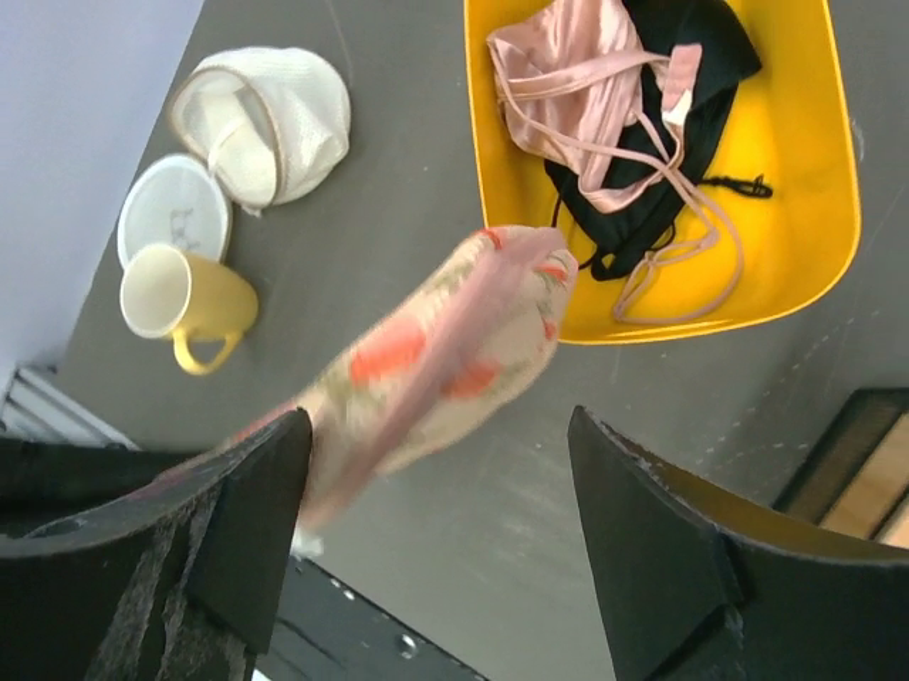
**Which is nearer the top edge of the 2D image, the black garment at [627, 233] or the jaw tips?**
The black garment at [627, 233] is closer to the top edge than the jaw tips.

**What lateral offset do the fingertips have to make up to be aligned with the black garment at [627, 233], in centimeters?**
Probably 13.6 cm right.

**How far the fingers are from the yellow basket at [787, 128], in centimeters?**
approx 36.7 cm

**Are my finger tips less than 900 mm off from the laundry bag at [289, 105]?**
Yes

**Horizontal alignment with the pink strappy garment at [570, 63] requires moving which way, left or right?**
Right!

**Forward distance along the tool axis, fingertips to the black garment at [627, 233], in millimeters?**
Something like 257 mm.

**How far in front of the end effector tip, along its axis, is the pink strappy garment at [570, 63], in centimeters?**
Still 35.0 cm.

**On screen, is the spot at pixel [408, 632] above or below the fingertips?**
The spot at pixel [408, 632] appears below the fingertips in the photo.

